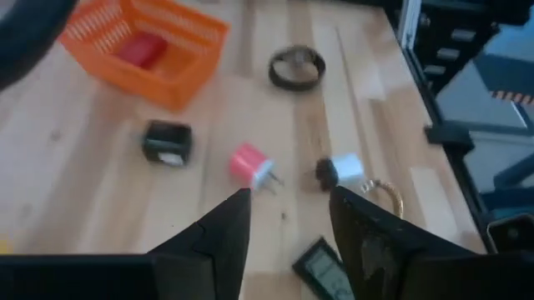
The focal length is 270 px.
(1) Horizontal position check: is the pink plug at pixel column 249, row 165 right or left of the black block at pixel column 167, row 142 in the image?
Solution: Right
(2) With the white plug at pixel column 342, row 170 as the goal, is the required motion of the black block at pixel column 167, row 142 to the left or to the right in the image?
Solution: Right
